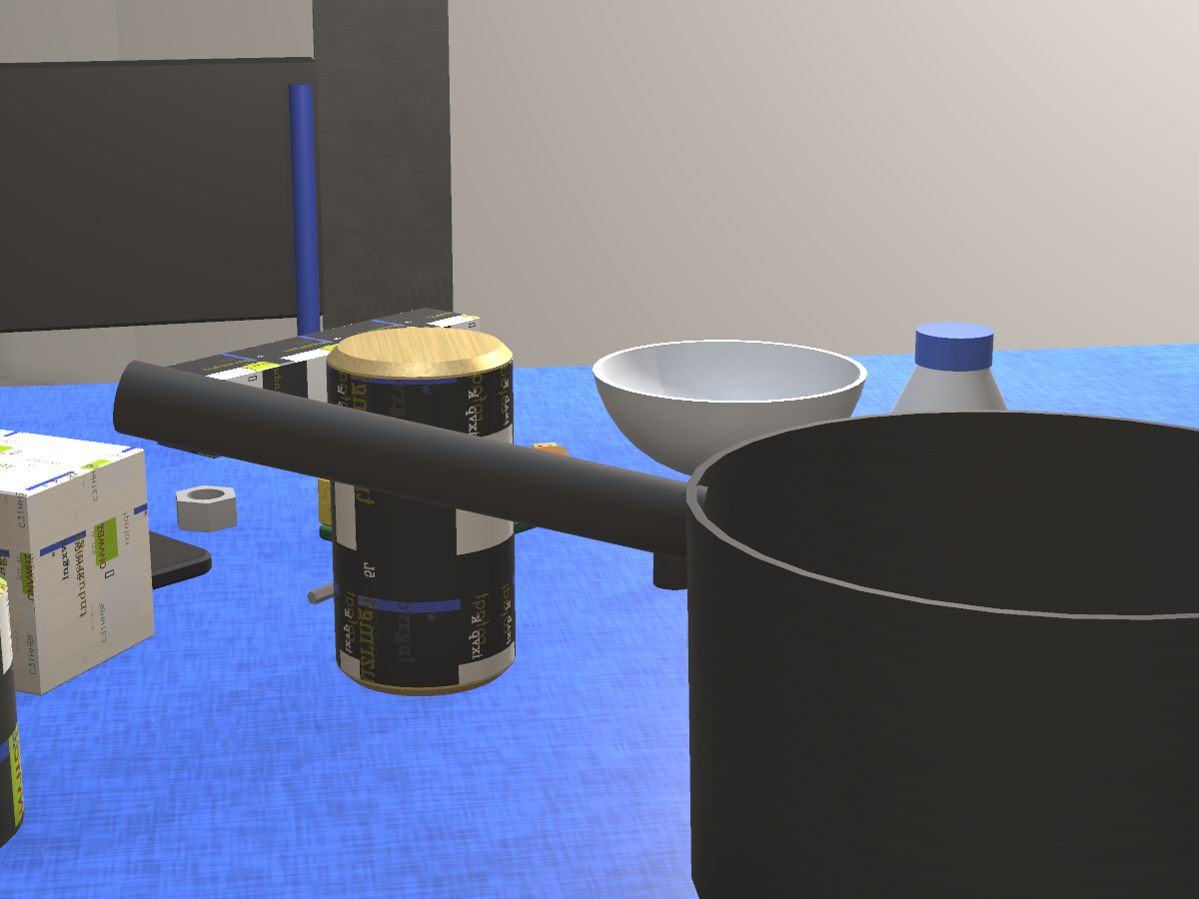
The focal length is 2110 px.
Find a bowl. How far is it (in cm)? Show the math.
Location: (720, 378)
Edge pixels: (613, 419), (865, 377)
Span in the image = sqrt((865 - 613)**2 + (419 - 377)**2) = 255 px
Real span ~ 12.8 cm
Depth = focal length * real span / span in the image = 2110 * 12.8 / 255 = 105.9 cm
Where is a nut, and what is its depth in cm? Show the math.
Location: (206, 508)
Edge pixels: (177, 508), (236, 508)
Span in the image = 236 - 177 = 59 px
Real span ~ 2.6 cm
Depth = focal length * real span / span in the image = 2110 * 2.6 / 59 = 93.0 cm
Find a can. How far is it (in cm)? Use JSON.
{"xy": [415, 554], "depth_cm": 73.3}
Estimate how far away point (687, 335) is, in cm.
371.5
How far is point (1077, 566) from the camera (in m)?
0.690
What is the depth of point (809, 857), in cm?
54.4
